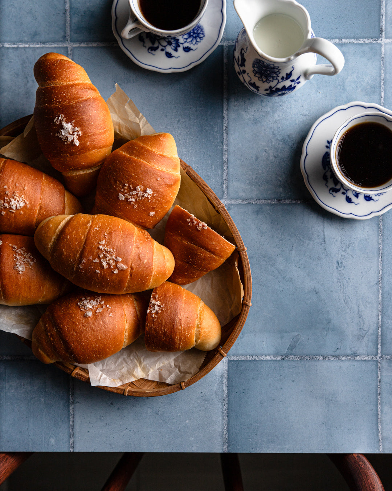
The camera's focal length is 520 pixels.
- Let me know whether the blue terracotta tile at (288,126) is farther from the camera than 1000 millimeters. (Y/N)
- N
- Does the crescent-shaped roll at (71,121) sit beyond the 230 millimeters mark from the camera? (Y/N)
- Y
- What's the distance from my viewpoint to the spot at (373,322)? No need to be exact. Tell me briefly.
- Roughly 675 millimeters.
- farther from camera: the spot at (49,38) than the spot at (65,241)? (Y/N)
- Y
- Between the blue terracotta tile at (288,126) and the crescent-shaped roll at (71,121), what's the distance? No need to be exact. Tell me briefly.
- Around 274 millimeters.
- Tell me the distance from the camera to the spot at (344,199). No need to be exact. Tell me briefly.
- Depth: 645 millimeters.
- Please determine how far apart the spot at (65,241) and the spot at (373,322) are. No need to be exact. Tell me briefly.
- Close to 402 millimeters.
